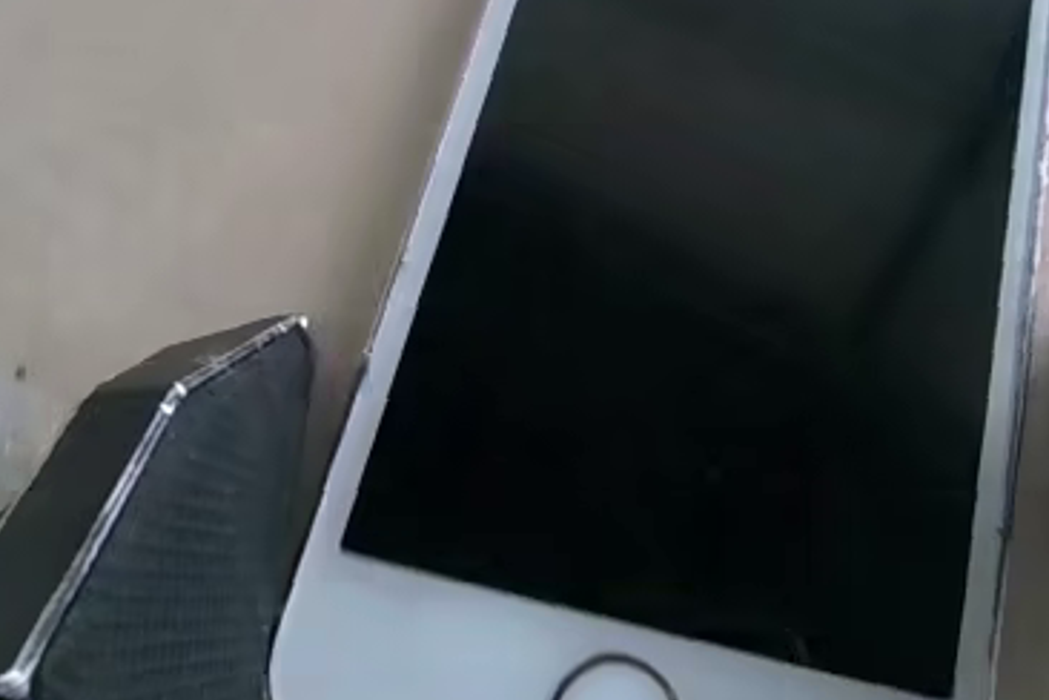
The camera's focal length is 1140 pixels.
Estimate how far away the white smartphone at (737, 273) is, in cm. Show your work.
Actual size ≈ 5.4 cm
Edges: (422, 190), (1028, 351)
Apparent size = √((1028 − 422)² + (351 − 190)²) = 627 px
Depth = focal length × actual size / apparent size = 1140 × 5.4 / 627 = 9.8 cm
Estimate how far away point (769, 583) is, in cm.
8.6
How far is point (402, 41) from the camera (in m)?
0.117
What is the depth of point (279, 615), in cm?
8.8
